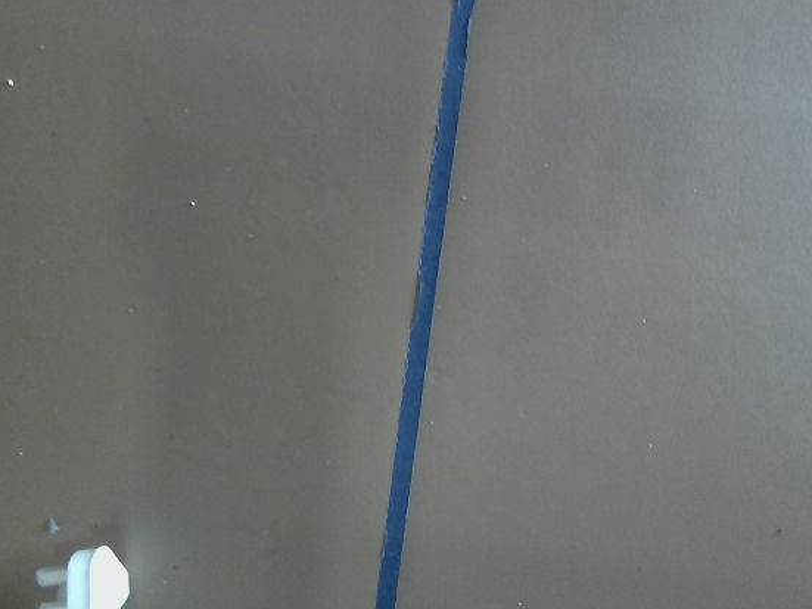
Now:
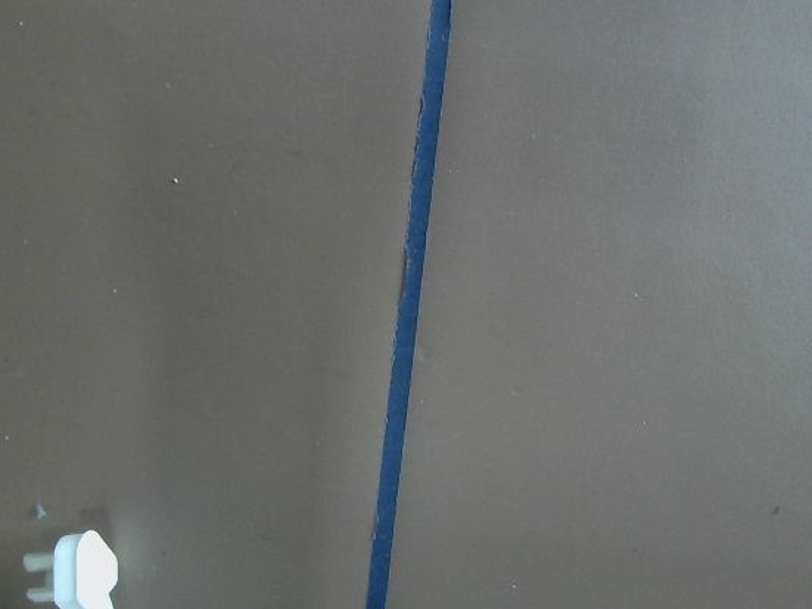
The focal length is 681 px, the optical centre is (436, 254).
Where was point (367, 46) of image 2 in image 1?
[384, 74]
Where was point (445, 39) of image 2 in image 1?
[461, 68]
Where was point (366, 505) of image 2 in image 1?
[375, 523]
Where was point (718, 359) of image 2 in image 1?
[723, 385]
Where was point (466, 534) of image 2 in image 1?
[474, 553]
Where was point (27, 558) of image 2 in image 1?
[39, 572]
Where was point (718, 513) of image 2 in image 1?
[721, 536]
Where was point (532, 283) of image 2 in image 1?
[543, 309]
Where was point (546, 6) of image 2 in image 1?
[560, 38]
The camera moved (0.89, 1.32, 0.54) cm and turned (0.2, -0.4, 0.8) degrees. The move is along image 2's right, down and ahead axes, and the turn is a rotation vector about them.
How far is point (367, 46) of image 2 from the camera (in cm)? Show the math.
Same point in image 1: (384, 74)
Lens distortion: small
Without the rotation = (384, 74) rotated by (-0.2, 0.4, -0.8) degrees = (386, 77)
Shift in y = 77 - 46 = 31 px
Pixels from centre = 77 - 254 = -177 px
Depth = (focal length * move down - pixels from centre * move ahead) / shift = (681 * 1.32 - (-177) * 0.54) / 31 = (898.92 - (-95.58)) / 31 = 994.5 / 31 = 32.1 cm
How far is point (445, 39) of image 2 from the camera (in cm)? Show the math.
Same point in image 1: (461, 68)
Lens distortion: small
Without the rotation = (461, 68) rotated by (-0.2, 0.4, -0.8) degrees = (463, 70)
Shift in y = 70 - 39 = 31 px
Pixels from centre = 70 - 254 = -184 px
Depth = (focal length * move down - pixels from centre * move ahead) / shift = (681 * 1.32 - (-184) * 0.54) / 31 = (898.92 - (-99.36)) / 31 = 998.28 / 31 = 32.2 cm
